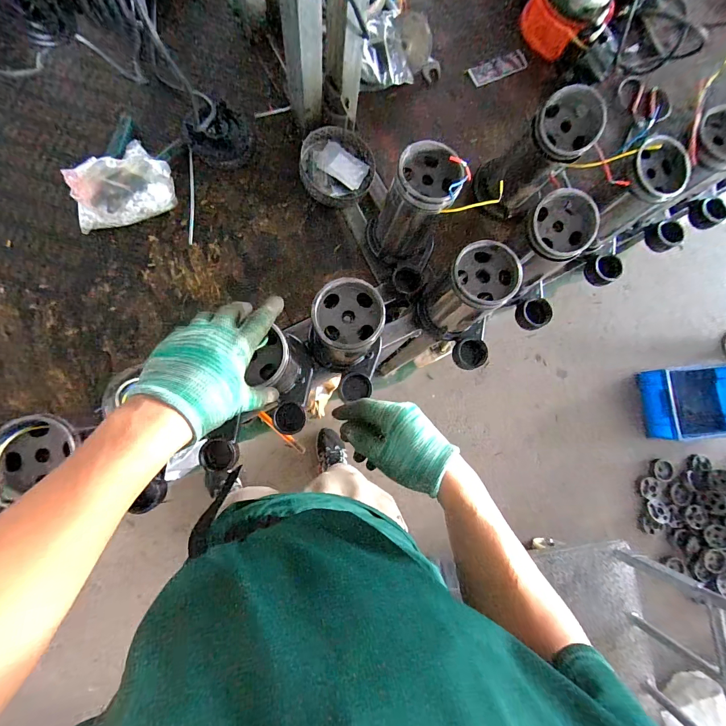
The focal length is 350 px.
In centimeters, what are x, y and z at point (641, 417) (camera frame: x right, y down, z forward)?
(116.6, 22.8, 146.7)

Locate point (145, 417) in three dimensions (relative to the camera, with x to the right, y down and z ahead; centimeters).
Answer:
(-18.2, 4.6, 29.4)

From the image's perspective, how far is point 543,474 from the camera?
4.898ft

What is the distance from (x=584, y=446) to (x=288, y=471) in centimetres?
122.8

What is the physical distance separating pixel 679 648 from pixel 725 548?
0.609 m

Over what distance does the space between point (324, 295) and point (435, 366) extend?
3.271ft

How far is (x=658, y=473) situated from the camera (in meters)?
1.450

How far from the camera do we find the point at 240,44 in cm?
66.5

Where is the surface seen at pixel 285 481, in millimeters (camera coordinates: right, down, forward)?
(-298, 457, 1355)

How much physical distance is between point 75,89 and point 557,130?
799 mm

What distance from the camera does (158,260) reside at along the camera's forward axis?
602 mm

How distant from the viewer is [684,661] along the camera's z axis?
3.535ft

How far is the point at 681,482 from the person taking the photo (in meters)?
1.442

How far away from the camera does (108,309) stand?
1.905 feet

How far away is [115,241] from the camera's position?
1.969ft

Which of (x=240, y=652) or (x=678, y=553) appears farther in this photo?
(x=678, y=553)

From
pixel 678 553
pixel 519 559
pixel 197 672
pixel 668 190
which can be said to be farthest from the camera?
pixel 678 553

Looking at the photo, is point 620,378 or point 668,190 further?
point 620,378

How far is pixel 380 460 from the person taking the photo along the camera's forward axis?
0.374m

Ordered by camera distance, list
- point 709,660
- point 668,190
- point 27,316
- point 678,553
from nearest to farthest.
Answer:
point 668,190, point 27,316, point 709,660, point 678,553

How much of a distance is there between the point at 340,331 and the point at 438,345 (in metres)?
0.384

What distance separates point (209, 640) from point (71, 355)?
53.8 cm
